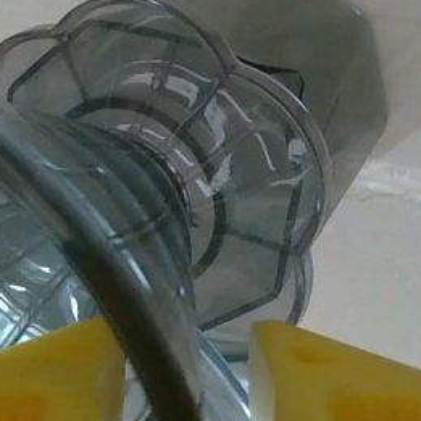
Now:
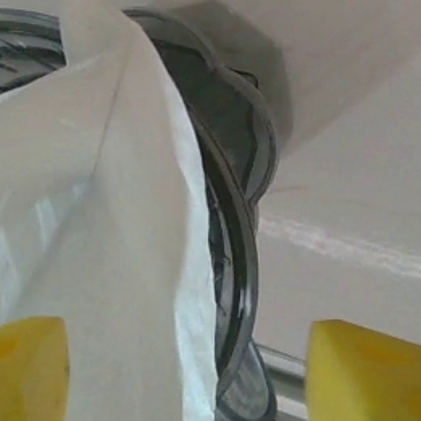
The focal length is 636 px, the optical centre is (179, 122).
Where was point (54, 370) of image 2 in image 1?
on the gripper
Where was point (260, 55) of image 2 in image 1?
[342, 26]
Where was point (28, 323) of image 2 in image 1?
on the gripper
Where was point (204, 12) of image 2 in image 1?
out of view
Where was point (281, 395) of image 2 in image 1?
out of view
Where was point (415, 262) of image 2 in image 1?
out of view
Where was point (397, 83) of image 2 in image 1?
out of view
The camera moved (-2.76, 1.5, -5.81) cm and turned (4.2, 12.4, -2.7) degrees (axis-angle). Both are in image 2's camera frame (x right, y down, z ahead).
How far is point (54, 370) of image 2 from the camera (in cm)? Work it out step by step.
Same point in image 1: it moves with the camera, so can't triangulate
Estimated depth ~ 8.5 cm
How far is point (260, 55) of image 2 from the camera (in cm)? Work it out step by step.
Same point in image 1: (342, 26)
Lens distortion: small
Without the rotation = (342, 26) rotated by (-4.2, -12.4, 2.7) degrees = (203, 80)
Parallax in x = 203 - 260 = -57 px
Pixels from centre = 203 - 179 = 24 px
Depth = (focal length * move right - pixels from centre * move ahead) / parallax = (636 * (-2.76) - 24 * (-5.81)) / (-57) = (-1755.36 - (-139.44)) / (-57) = -1615.92 / (-57) = 28.3 cm
